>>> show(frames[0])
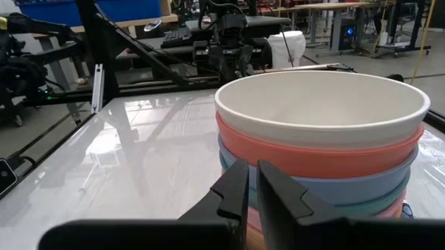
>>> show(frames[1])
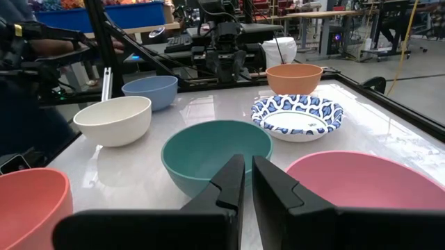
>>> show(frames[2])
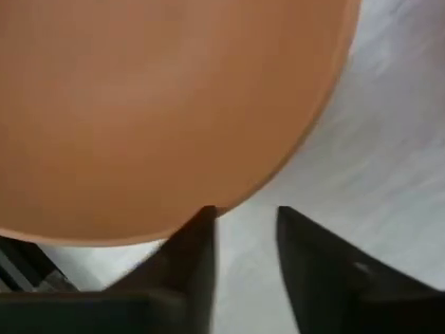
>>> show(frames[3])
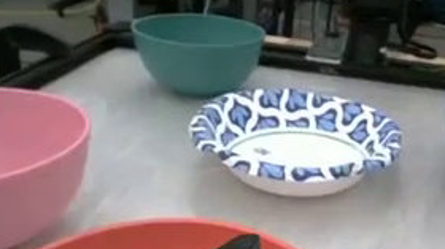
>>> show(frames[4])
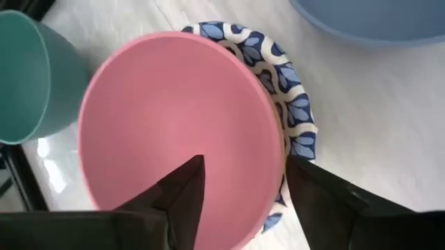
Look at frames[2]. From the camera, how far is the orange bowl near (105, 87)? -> 157 mm
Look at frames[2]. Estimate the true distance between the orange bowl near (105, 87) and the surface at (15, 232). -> 77 mm
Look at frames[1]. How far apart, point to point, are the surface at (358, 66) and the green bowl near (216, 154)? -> 4873 mm
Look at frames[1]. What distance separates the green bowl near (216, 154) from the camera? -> 386 mm
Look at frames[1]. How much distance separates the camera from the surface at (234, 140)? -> 383 mm
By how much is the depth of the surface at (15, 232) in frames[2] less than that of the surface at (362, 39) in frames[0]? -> 5170 mm
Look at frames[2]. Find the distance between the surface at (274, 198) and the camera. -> 143 mm
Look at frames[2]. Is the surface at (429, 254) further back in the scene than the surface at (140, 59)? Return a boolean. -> false
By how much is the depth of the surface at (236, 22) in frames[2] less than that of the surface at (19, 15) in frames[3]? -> 3508 mm
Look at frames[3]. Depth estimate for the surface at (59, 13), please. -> 3651 mm
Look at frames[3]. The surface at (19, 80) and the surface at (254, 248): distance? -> 583 mm
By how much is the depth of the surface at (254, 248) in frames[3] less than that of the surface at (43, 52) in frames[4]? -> 191 mm
